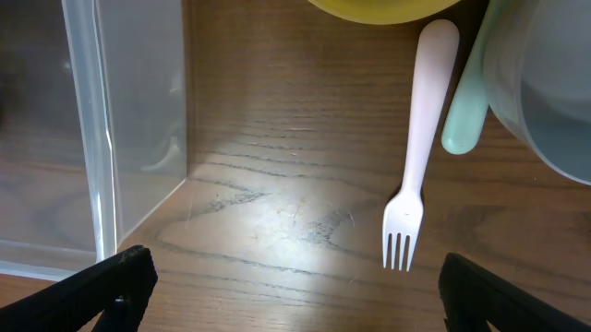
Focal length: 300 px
1. Suppose the mint-green handle was the goal and the gripper had been traveling to the right as the camera sees it. Has it overshot or stopped short?
stopped short
2. Of right or left, which half of the picture contains the mint-green handle?
right
